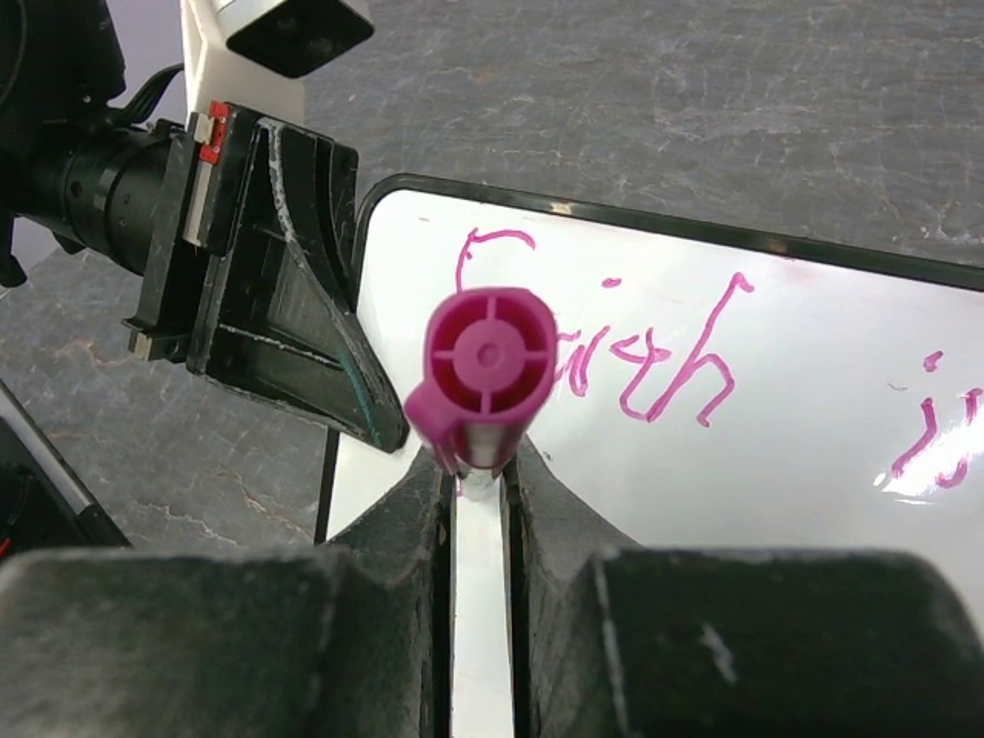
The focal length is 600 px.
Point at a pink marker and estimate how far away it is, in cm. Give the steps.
Position in the image: (489, 345)
Opposite edges: (425, 362), (546, 398)
Apparent span = √((546 − 425)² + (398 − 362)²) = 126 px
Real span ≈ 1.4 cm
Depth = focal length × real span / apparent span = 600 × 1.4 / 126 = 6.7 cm
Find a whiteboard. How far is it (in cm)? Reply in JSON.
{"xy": [749, 398], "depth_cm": 16.9}
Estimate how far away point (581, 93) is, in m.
0.469
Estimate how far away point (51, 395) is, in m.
0.446
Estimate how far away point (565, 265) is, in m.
0.190
